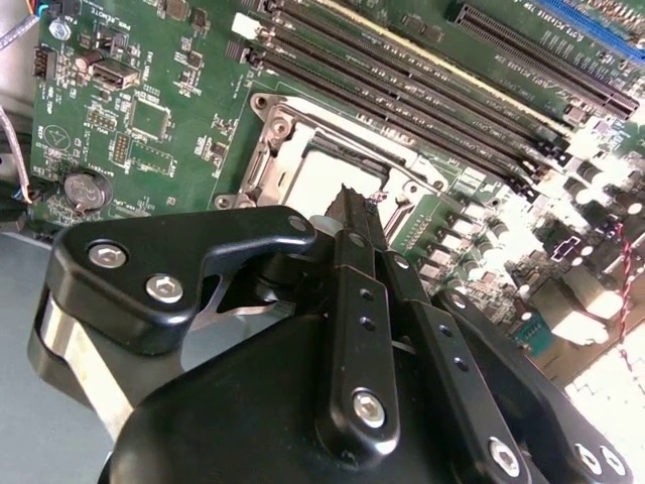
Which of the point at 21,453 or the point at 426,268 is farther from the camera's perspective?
the point at 426,268

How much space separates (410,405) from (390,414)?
15 millimetres

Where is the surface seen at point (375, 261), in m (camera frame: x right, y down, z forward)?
(0.017, 0.007, 0.126)

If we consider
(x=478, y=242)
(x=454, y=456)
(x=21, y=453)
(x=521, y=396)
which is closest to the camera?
(x=454, y=456)

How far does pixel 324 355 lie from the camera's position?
76 millimetres

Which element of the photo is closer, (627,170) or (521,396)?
(521,396)

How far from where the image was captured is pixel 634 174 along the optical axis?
19.3cm

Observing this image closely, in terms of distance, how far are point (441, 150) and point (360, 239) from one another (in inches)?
3.36

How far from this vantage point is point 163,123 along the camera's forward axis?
0.187 metres

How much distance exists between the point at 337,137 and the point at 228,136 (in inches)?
2.04

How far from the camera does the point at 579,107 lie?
0.176 meters

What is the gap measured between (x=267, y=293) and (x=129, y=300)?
47mm

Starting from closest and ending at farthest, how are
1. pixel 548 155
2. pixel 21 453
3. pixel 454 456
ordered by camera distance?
pixel 454 456 → pixel 21 453 → pixel 548 155

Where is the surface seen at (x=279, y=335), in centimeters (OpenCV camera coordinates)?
(-0.8, 1.9, 7.9)

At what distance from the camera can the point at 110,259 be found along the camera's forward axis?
71mm

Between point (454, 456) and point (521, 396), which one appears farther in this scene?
point (521, 396)

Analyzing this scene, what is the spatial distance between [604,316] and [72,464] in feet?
0.823

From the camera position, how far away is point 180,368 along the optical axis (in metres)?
0.071

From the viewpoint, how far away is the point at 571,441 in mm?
82

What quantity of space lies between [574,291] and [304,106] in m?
0.174

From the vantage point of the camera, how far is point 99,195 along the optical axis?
20.1cm

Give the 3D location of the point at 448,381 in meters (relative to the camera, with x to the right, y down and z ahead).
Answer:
(0.025, 0.027, 0.077)

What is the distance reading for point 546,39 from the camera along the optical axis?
163mm
